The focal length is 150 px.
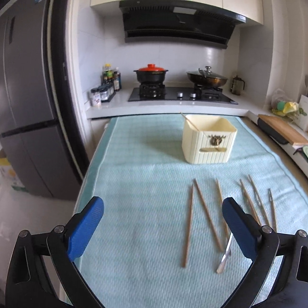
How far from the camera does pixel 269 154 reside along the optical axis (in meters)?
0.508

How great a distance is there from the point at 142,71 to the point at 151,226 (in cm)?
93.1

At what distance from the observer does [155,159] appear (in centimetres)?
50.4

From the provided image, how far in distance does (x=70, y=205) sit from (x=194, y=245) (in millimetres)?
1300

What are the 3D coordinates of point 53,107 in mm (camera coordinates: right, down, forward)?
(-596, -271, 679)

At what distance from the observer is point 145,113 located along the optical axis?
0.810 m

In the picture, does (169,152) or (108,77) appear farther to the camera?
(108,77)

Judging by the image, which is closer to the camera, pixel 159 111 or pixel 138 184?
pixel 138 184

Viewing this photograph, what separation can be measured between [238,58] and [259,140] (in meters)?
1.030

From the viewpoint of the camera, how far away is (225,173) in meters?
0.442

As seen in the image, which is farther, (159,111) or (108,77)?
(108,77)

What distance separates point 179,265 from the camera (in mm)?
232

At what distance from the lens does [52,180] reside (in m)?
1.028

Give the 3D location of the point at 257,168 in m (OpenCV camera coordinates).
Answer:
(0.390, 0.052, 0.452)

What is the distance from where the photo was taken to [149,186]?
1.361 ft

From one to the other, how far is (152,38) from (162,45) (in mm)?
143

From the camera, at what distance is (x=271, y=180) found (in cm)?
39.7
